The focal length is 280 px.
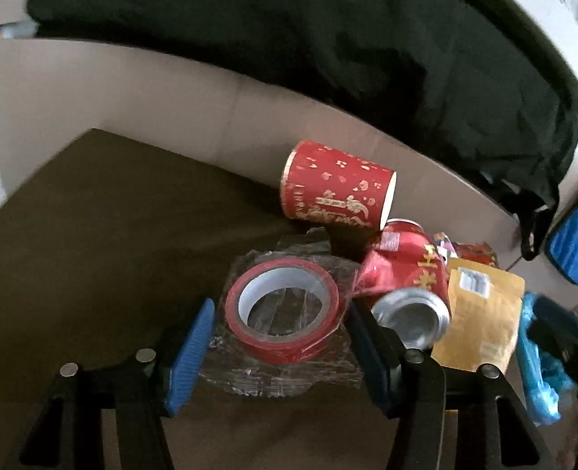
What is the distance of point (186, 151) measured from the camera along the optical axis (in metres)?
0.27

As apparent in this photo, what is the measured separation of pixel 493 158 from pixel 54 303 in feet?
1.27

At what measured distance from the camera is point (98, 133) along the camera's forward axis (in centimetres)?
23.3

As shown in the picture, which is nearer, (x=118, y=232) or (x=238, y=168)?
(x=118, y=232)

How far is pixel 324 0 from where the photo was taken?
0.475ft

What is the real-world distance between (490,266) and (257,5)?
30.7cm

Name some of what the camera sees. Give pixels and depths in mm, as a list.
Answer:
- crushed red can (406, 260): 210 mm
- red paper cup (337, 199): 209 mm

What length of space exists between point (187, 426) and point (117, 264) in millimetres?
111

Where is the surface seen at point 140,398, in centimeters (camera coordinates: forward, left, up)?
(5.5, 3.8, -4.3)

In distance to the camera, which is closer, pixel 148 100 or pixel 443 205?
pixel 148 100

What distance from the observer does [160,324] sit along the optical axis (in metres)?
0.15

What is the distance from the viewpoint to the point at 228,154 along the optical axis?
0.27 m

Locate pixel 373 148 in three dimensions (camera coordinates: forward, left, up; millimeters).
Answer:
(245, -80, 81)

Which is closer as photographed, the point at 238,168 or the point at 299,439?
the point at 299,439

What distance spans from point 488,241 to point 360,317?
0.31 meters

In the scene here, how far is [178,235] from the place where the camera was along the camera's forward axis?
7.65 inches

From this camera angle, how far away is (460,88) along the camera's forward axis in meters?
0.18

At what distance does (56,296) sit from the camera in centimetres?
12.3
